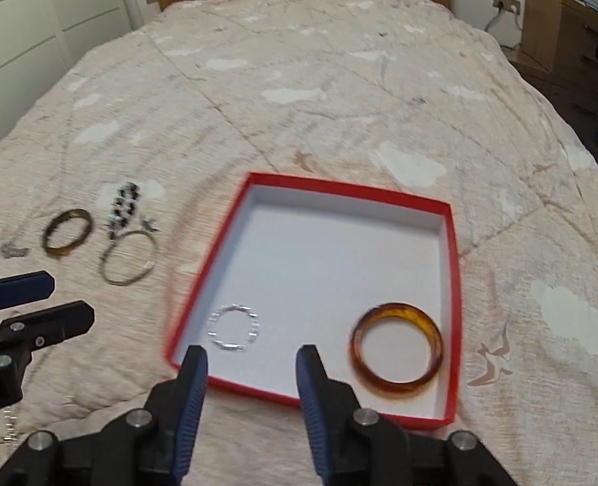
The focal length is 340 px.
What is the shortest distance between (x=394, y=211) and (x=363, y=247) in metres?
0.050

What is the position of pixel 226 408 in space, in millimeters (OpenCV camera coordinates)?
(-49, 116, 213)

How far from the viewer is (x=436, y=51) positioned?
75.8 cm

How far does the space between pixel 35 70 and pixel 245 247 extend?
58.08 inches

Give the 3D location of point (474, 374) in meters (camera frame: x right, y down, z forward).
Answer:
(0.142, 0.099, 0.225)

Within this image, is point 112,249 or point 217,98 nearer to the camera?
point 112,249

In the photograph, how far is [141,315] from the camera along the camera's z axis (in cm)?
27.2

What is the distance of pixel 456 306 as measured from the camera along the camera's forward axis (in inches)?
9.46

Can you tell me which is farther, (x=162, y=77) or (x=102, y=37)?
(x=102, y=37)

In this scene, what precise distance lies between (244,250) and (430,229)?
0.616ft

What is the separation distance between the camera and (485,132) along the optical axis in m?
0.459

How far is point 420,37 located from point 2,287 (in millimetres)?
1090

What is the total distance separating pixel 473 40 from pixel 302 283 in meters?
1.044

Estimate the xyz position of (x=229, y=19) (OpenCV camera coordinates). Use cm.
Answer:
(-22.4, -83.4, 102.9)

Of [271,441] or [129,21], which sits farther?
[129,21]

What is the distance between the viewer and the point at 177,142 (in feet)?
1.516

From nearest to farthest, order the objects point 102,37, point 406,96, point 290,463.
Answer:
point 290,463 < point 406,96 < point 102,37

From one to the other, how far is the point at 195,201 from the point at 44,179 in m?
0.323

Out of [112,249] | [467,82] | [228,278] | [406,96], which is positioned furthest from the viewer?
[467,82]

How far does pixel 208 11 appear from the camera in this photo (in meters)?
1.146

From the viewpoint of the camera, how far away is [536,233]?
316 mm

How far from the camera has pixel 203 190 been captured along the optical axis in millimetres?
372

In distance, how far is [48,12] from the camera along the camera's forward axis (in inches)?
37.05
